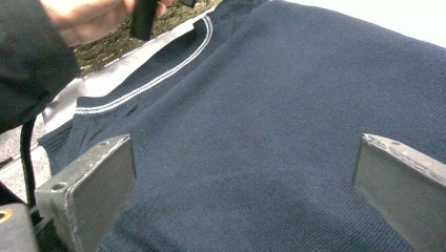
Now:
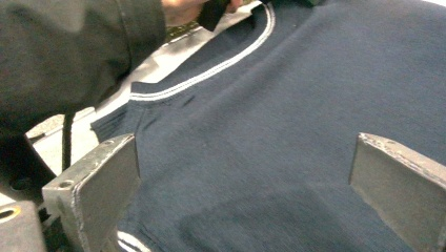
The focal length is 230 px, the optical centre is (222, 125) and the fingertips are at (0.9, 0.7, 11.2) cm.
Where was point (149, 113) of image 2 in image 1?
[95, 125]
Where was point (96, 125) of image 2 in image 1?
[42, 140]
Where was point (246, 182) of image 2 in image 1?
[173, 177]
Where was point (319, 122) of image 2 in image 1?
[242, 119]
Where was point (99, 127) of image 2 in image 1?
[46, 142]
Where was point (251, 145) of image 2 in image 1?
[182, 145]
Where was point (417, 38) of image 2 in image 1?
[326, 41]
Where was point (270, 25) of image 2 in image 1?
[209, 36]
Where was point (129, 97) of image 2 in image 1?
[75, 111]
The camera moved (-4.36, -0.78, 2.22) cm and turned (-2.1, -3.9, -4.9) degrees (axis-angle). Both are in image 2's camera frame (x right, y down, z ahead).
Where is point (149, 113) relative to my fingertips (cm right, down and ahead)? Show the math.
In image 1: (95, 125)
Lens distortion: small
Without the rotation = (95, 125) rotated by (2.1, 3.9, 4.9) degrees = (115, 107)
Parallax in x = 115 - 149 = -34 px
Pixels from centre = 115 - 222 = -107 px
Depth = (focal length × move right - pixels from centre × move ahead) / parallax = (230 × (-4.36) - (-107) × 2.22) / (-34) = (-1002.8 - (-237.54)) / (-34) = -765.26 / (-34) = 22.5 cm
Right of the camera = (x - centre x) × depth / focal length = (149 - 222) × 22.5 / 230 = -7.1 cm
Down from the camera = (y - centre y) × depth / focal length = (113 - 125) × 22.5 / 230 = -1.2 cm
From the fingertips = (right, down, depth) - fingertips = (-7.1, -1.2, 22.5) - (0.9, 0.7, 11.2) = (-8.0, -1.9, 11.3) cm
Is that point where the fingertips would close? no
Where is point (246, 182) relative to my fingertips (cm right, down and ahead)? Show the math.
In image 1: (173, 177)
Lens distortion: small
Without the rotation = (173, 177) rotated by (2.1, 3.9, 4.9) degrees = (186, 164)
Parallax in x = 186 - 246 = -60 px
Pixels from centre = 186 - 222 = -36 px
Depth = (focal length × move right - pixels from centre × move ahead) / parallax = (230 × (-4.36) - (-36) × 2.22) / (-60) = (-1002.8 - (-79.92)) / (-60) = -922.88 / (-60) = 15.4 cm
Right of the camera = (x - centre x) × depth / focal length = (246 - 222) × 15.4 / 230 = 1.6 cm
Down from the camera = (y - centre y) × depth / focal length = (182 - 125) × 15.4 / 230 = 3.8 cm
From the fingertips = (right, down, depth) - fingertips = (1.6, 3.8, 15.4) - (0.9, 0.7, 11.2) = (0.7, 3.1, 4.2) cm
Is that point where the fingertips would close? no
